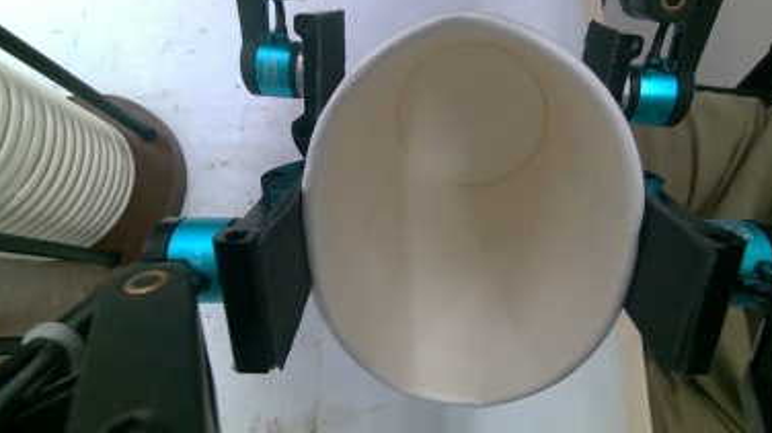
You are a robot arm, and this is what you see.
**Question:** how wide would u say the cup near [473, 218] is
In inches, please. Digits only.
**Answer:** 2.4

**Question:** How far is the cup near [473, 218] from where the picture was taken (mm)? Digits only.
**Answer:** 128

